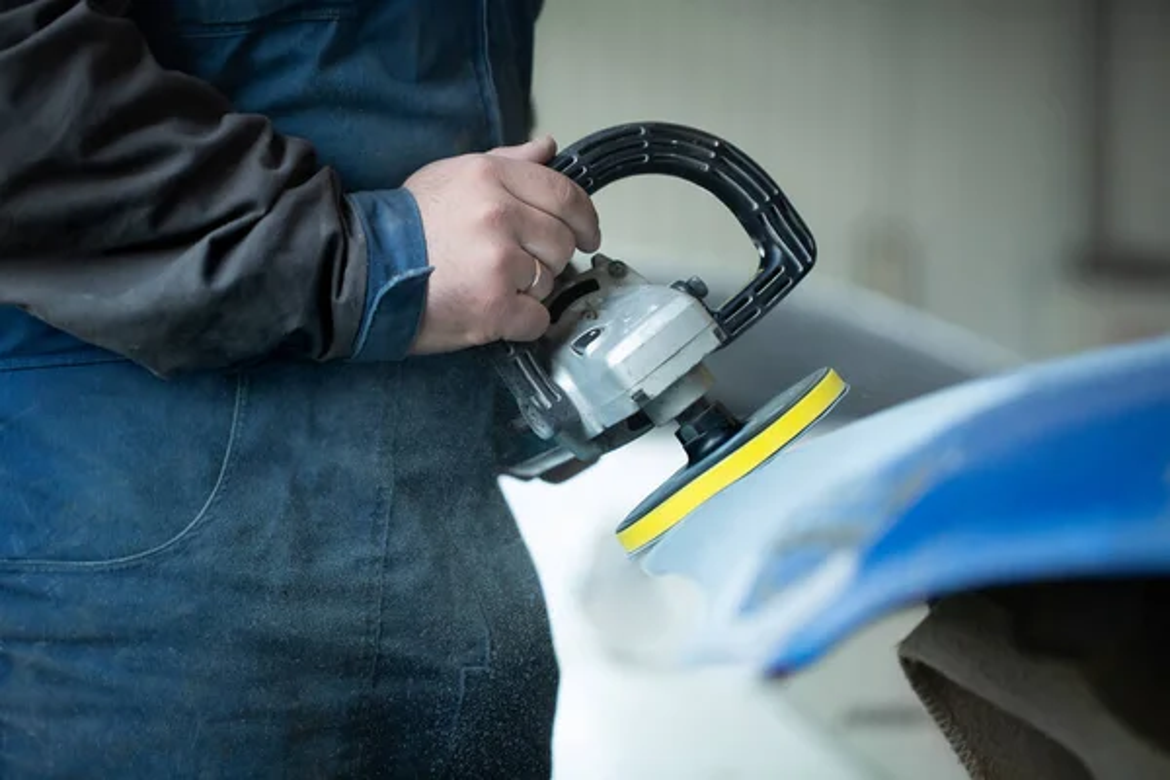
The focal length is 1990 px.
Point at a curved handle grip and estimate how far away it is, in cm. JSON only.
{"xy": [718, 182], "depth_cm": 108.5}
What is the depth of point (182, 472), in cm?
101.0
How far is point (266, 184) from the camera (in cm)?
96.8
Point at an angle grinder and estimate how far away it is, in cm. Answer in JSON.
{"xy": [658, 338], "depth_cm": 101.7}
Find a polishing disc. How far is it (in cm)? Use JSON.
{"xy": [732, 459], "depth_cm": 100.4}
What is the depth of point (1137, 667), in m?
0.908
